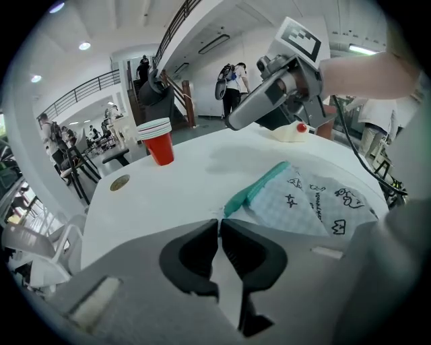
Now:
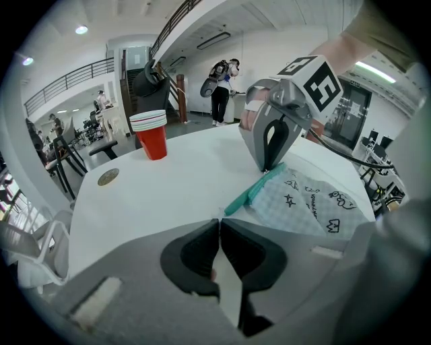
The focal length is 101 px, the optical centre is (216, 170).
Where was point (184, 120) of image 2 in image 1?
[192, 125]
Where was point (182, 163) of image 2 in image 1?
[187, 167]
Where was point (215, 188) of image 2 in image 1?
[217, 189]
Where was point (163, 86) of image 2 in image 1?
[167, 94]
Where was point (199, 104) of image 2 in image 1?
[207, 108]
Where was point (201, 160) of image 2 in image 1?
[205, 163]
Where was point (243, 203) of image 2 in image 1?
[241, 203]
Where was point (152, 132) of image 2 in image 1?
[158, 139]
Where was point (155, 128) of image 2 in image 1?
[161, 135]
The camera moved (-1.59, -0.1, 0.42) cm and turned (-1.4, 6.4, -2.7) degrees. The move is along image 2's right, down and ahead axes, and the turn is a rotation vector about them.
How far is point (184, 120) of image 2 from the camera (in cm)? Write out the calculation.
Same point in image 1: (192, 125)
Lens distortion: small
Corrected for the turn = (192, 125) rotated by (1.4, -6.4, 2.7) degrees = (182, 119)
Parallax in x = 182 - 184 = -2 px, too small to triangulate
Depth: about 260.5 cm
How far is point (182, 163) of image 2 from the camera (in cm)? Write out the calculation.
Same point in image 1: (187, 167)
Lens distortion: small
Corrected for the turn = (187, 167) rotated by (1.4, -6.4, 2.7) degrees = (175, 163)
Parallax in x = 175 - 182 = -7 px, too small to triangulate
Depth: about 20.3 cm
